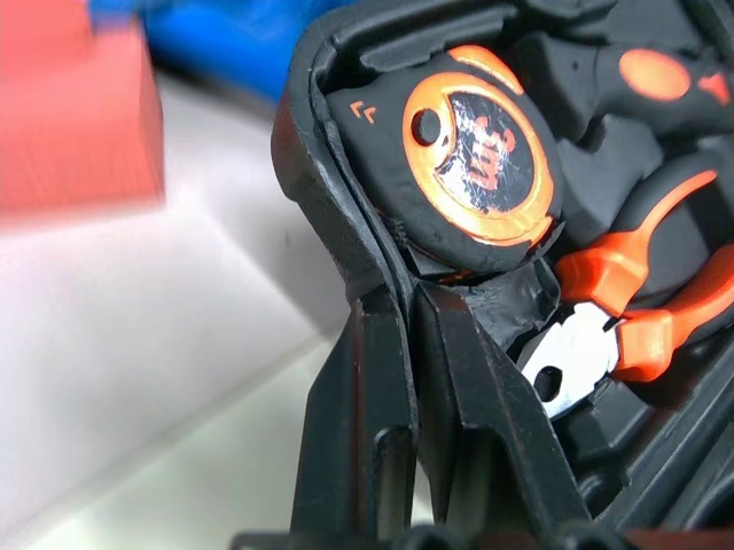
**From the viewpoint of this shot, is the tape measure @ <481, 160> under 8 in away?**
yes

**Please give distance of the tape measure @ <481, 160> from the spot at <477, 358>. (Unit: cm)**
5.4

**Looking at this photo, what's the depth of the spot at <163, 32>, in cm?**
20.6

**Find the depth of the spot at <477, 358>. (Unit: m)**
0.070

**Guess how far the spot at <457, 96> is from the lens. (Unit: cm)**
10.5

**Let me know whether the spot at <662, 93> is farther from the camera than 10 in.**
no

